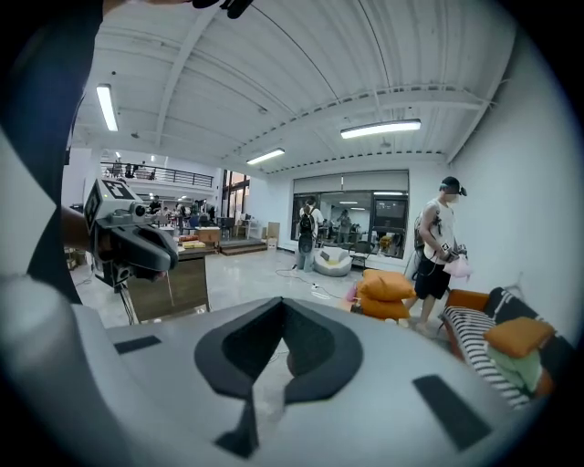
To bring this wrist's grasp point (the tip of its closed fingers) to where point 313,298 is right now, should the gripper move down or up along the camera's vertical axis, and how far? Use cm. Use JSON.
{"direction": "down", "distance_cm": 91.2}

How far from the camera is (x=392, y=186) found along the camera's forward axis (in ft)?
9.519

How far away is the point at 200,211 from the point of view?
15.005 feet

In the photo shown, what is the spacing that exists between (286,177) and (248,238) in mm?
2690

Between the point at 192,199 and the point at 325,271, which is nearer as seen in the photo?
the point at 325,271

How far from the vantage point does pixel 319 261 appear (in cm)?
306.6

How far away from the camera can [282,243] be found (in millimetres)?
4893

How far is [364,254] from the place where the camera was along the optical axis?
318.9 cm

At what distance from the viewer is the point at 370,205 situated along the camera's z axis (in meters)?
3.369

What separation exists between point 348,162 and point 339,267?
2844mm

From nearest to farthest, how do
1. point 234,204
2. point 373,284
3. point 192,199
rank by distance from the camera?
point 373,284 < point 192,199 < point 234,204

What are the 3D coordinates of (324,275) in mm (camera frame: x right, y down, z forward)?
(813, 909, 2823)

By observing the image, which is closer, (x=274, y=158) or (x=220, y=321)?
(x=220, y=321)

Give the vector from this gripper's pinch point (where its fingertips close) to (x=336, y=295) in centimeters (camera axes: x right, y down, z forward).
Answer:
(79.9, 92.6, 190.4)

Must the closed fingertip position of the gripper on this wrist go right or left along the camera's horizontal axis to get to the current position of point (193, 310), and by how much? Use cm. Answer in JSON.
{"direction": "left", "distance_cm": 107.2}

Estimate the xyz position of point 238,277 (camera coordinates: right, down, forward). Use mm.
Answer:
(-909, 839, 2470)

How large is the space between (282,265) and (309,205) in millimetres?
1575

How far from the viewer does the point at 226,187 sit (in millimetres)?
5219

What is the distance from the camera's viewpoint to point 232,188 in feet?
17.603

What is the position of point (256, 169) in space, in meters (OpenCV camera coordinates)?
(-1.076, -2.348, 4.672)

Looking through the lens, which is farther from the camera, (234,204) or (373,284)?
(234,204)

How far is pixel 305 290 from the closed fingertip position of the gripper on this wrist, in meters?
2.255

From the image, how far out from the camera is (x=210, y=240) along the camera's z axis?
371.1 cm

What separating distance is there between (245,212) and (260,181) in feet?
4.909

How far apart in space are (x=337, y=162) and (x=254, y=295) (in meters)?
3.943

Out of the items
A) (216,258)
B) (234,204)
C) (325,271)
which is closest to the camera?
(325,271)

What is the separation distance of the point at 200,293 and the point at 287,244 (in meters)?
3.600
